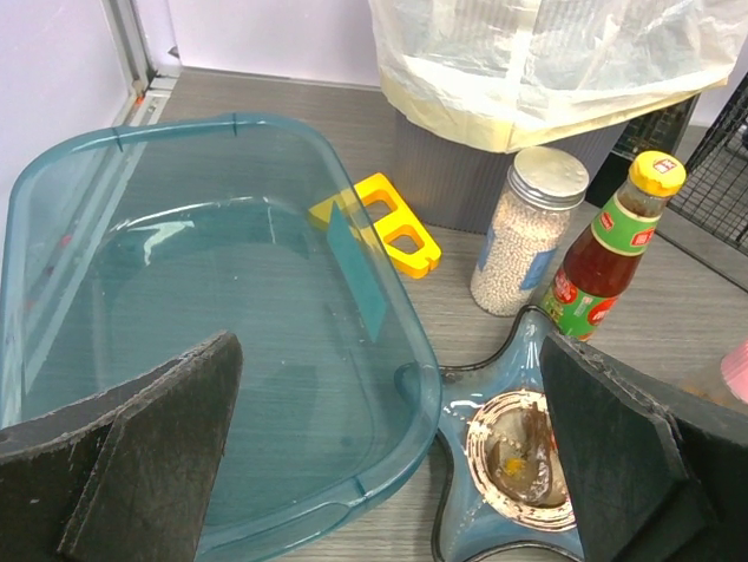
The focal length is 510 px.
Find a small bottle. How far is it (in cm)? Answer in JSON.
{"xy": [545, 187], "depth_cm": 35.9}
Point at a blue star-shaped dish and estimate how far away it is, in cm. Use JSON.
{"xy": [490, 523], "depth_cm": 34.2}
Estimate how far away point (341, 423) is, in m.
0.387
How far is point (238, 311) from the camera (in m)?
0.436
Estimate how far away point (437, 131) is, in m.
0.392
